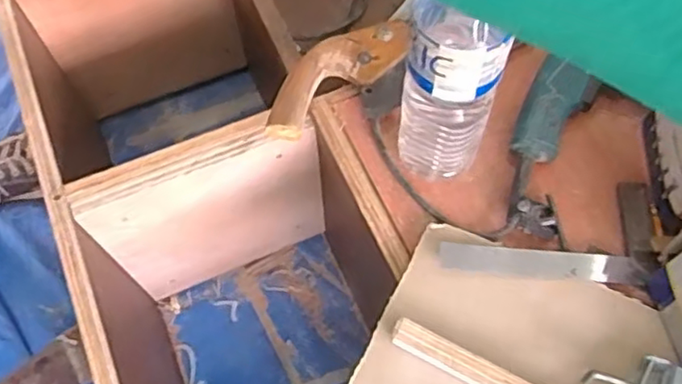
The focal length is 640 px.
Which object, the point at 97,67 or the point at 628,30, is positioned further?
the point at 97,67

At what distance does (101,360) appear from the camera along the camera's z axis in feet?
1.879

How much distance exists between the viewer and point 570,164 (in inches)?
24.84

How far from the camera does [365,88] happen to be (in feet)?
2.127

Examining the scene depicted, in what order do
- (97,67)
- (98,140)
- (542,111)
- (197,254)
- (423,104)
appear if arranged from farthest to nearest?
1. (98,140)
2. (97,67)
3. (197,254)
4. (542,111)
5. (423,104)

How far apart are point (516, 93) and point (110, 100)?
23.90 inches

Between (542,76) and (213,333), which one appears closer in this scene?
(542,76)

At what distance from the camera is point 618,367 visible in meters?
0.539

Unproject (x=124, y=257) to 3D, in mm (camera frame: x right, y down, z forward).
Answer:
(-252, 76, 751)

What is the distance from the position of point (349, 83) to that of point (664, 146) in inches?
12.05

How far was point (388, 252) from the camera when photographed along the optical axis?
601 mm

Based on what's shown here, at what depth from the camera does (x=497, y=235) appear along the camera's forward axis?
0.594 m

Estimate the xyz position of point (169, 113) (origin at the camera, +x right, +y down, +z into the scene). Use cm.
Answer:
(-28.2, -12.9, 106.1)

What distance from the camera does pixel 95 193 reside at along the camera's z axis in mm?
648

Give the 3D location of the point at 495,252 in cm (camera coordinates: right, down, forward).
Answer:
(13.8, 5.4, 57.5)

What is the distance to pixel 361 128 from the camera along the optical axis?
65.2 cm

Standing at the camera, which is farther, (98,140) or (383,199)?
(98,140)

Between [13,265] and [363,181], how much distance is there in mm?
592

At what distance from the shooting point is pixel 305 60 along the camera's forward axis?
0.641m

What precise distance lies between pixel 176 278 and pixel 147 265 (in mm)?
72

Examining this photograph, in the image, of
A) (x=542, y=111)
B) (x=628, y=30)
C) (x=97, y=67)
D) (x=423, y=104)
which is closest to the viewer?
(x=628, y=30)

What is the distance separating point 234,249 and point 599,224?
469 millimetres

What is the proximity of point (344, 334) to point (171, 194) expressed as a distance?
351 millimetres
